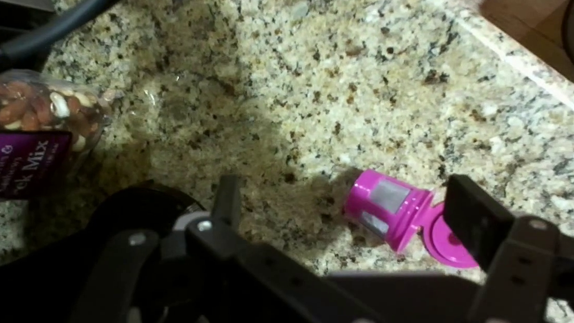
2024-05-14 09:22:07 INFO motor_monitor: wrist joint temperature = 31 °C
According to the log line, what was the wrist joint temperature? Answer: The wrist joint temperature was 31 °C.
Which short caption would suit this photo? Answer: A robot gripper reaches over a speckled kitchen counter toward a small, bright pink container with its lid open.
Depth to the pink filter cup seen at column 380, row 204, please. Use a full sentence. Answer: The pink filter cup seen at column 380, row 204 lies at roughly 9.6 inches from the camera.
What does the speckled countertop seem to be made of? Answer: Granite or similar stone
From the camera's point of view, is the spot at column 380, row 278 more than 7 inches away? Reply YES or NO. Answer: NO
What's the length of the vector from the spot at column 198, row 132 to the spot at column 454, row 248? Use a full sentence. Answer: Measured in 3D, the distance from the spot at column 198, row 132 to the spot at column 454, row 248 is 8.3 inches.
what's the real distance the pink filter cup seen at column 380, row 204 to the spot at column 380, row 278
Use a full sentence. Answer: distance from the pink filter cup seen at column 380, row 204 to the spot at column 380, row 278 is roughly 5.9 inches
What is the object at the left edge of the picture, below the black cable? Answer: It is a clear plastic bag of mixed nuts with a purple label.
